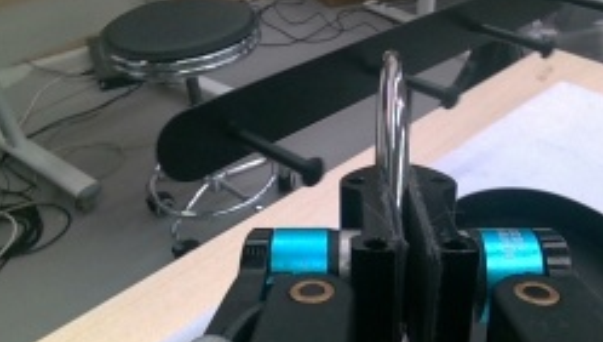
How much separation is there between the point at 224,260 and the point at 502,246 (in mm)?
339

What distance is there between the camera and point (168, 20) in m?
1.100

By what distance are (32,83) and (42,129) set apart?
368mm

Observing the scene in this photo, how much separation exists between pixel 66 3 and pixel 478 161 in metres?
1.493

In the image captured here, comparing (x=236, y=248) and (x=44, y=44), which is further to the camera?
(x=44, y=44)

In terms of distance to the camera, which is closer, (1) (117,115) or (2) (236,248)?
(2) (236,248)

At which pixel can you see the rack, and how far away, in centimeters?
(301, 93), 19.1 centimeters

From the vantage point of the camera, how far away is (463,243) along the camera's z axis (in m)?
0.081

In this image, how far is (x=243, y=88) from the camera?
0.175 meters

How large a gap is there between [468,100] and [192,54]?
1.932 feet

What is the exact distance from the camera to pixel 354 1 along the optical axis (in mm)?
2548

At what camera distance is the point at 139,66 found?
1005 millimetres

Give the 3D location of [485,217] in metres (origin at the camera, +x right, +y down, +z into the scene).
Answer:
(0.139, 0.035, 0.385)

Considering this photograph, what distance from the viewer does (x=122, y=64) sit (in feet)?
3.342

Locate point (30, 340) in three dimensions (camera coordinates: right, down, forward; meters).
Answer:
(-0.569, 0.359, 1.135)

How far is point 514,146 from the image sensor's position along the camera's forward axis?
47.2 centimetres

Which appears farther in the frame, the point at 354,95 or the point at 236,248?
the point at 236,248

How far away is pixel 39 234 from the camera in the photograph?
139.5cm
